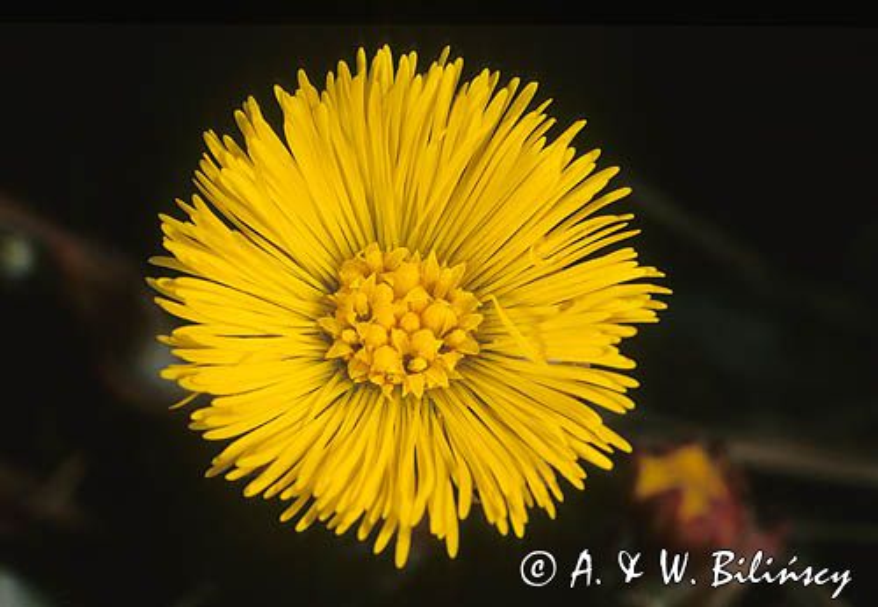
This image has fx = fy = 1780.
Let me know the depth of the yellow flower near column 404, row 300.

0.088 meters.

Let me know the depth of the spot at pixel column 276, row 306.

0.089 meters.

Let me know the depth of the yellow disc floret near column 401, row 320.

0.088 meters.

Let me know the depth of the spot at pixel column 585, row 67.

0.098 meters.

Let me know the depth of the spot at pixel column 640, row 220.

0.101 meters.

